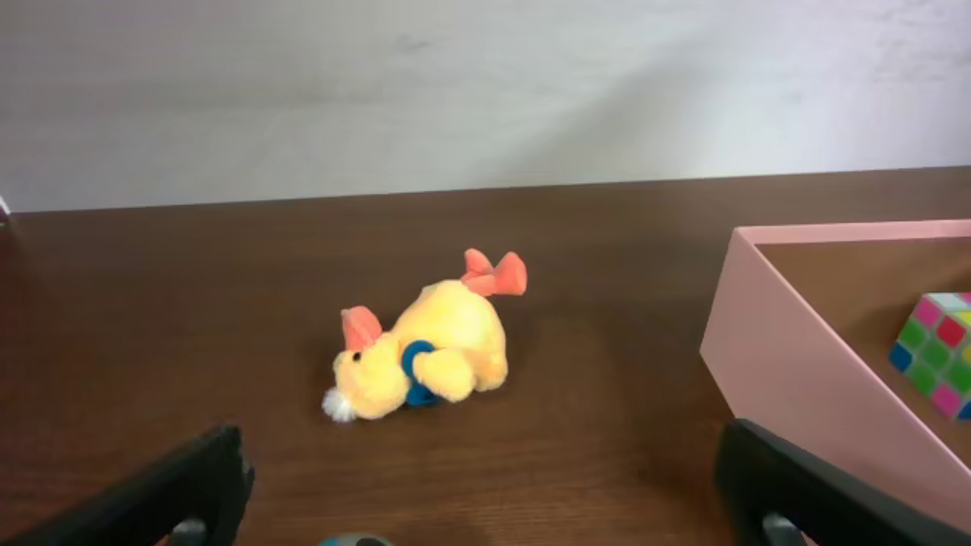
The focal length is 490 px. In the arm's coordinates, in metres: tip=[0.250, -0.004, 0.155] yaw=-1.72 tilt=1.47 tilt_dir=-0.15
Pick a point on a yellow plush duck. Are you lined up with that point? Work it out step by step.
Yellow plush duck: pixel (416, 364)
Spot straight below the gripper: below the picture
Error right in the picture: about -0.046 m
Error up in the picture: about 0.159 m
Picture right, in the arm's axes = (cos(yaw), sin(yaw)) = (cos(-1.72), sin(-1.72)) = (-0.149, -0.989)
Picture up, in the arm's axes = (-sin(yaw), cos(yaw)) = (0.989, -0.149)
Move = error right * picture right + error up * picture up = -0.046 * (-0.149, -0.989) + 0.159 * (0.989, -0.149) = (0.164, 0.022) m
Goal = tip + move = (0.250, -0.004) + (0.164, 0.022) = (0.414, 0.018) m
Length of the move = sqrt(0.164^2 + 0.022^2) = 0.165 m
Lined up (within 0.02 m)? 0.165 >= 0.02, so no
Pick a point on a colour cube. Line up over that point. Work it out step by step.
Colour cube: pixel (932, 348)
Spot straight below the gripper: below the picture
Error right in the picture: about 0.280 m
Error up in the picture: about 0.177 m
Picture right, in the arm's axes = (cos(yaw), sin(yaw)) = (cos(-1.72), sin(-1.72)) = (-0.149, -0.989)
Picture up, in the arm's axes = (-sin(yaw), cos(yaw)) = (0.989, -0.149)
Move = error right * picture right + error up * picture up = 0.280 * (-0.149, -0.989) + 0.177 * (0.989, -0.149) = (0.133, -0.303) m
Goal = tip + move = (0.250, -0.004) + (0.133, -0.303) = (0.383, -0.307) m
Length of the move = sqrt(0.133^2 + (-0.303)^2) = 0.331 m
Lined up before the move (within 0.02 m)? 0.331 >= 0.02, so no
